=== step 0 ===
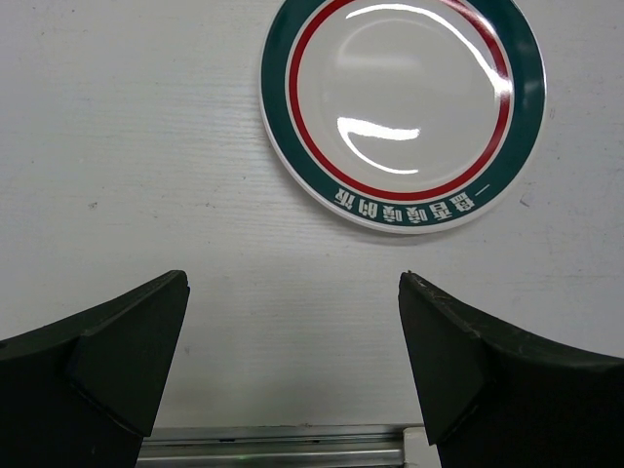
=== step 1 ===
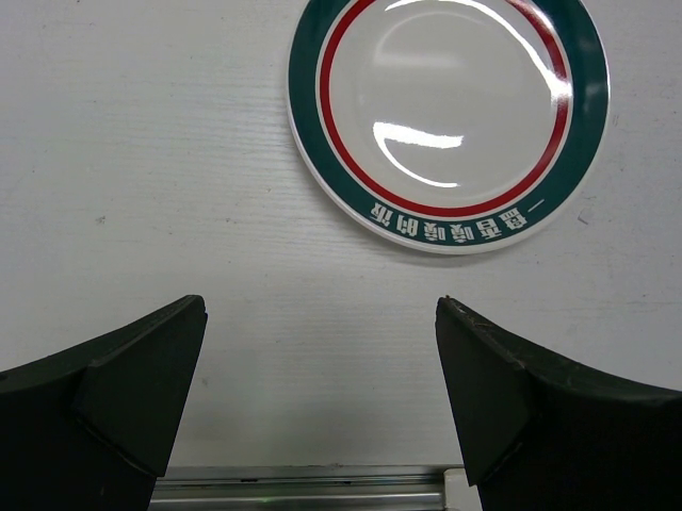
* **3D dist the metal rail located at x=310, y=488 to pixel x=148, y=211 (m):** 0.176
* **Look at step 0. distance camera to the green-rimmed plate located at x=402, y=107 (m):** 0.244
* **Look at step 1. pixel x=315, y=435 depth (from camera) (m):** 0.229
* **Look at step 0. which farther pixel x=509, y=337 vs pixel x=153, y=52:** pixel x=153, y=52
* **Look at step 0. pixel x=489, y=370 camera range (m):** 0.075
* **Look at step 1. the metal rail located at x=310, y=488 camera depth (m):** 0.229
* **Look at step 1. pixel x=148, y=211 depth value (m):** 0.226
